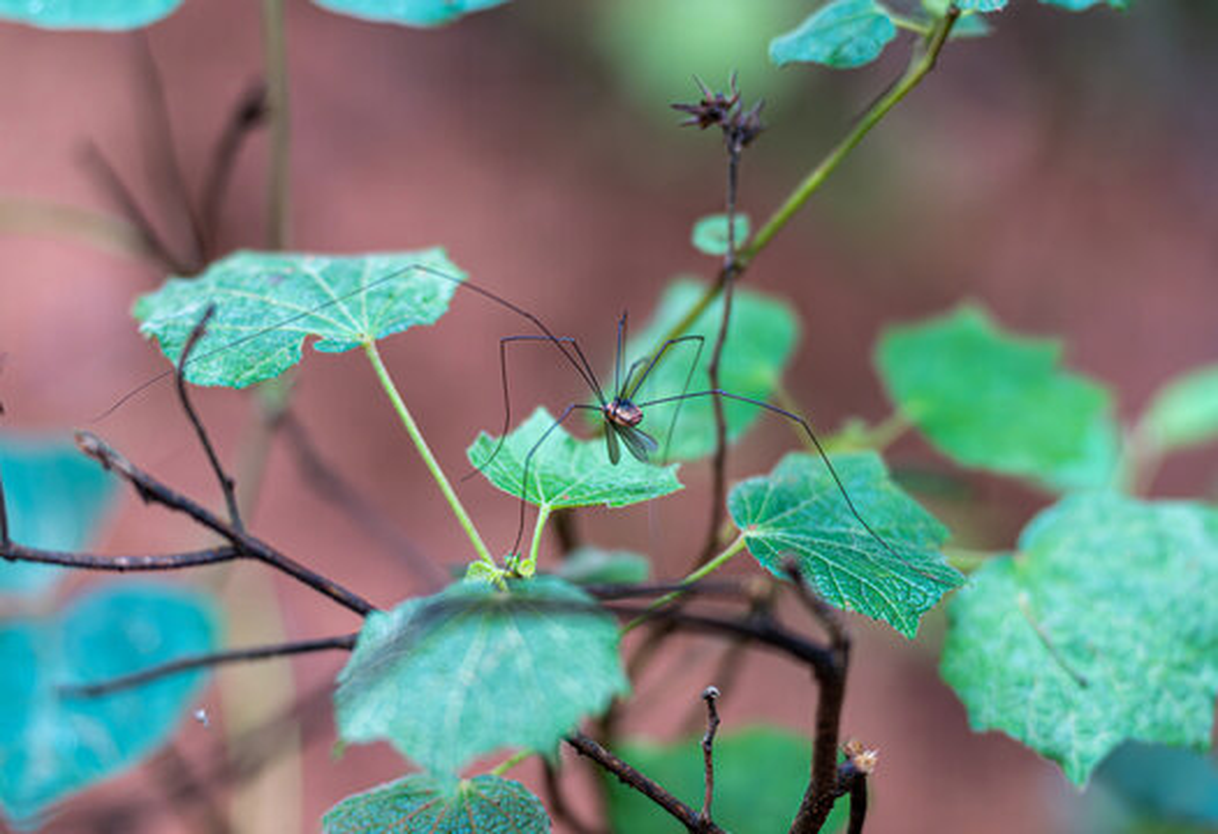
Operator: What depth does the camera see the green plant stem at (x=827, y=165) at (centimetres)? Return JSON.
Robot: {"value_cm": 20.4}
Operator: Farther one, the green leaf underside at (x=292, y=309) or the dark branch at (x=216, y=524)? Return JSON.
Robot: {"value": "green leaf underside"}
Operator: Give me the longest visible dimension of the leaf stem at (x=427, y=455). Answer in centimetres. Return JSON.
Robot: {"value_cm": 3.1}
